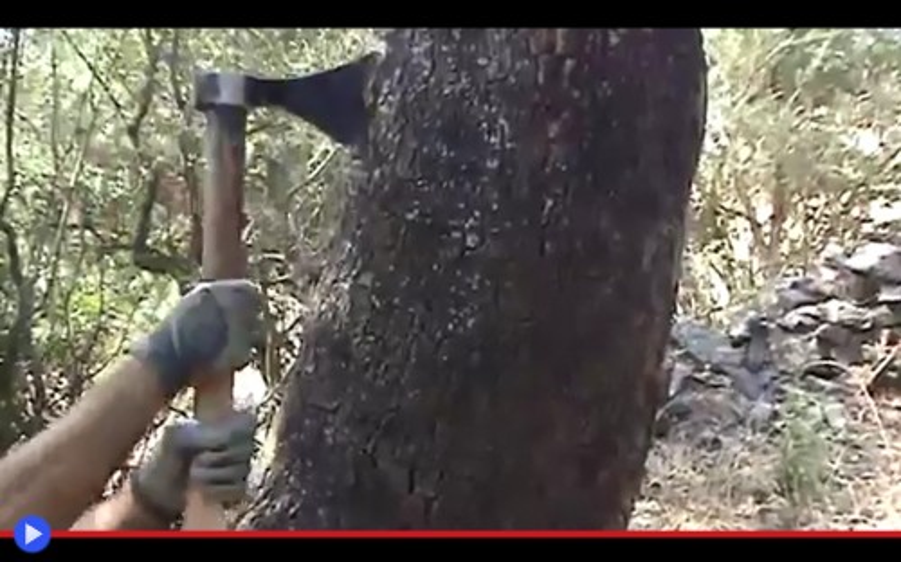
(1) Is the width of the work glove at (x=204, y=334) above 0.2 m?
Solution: nope
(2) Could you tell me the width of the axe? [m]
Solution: 0.17
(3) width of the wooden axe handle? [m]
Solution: 0.04
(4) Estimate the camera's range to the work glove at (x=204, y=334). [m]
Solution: 1.99
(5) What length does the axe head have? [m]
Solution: 0.18
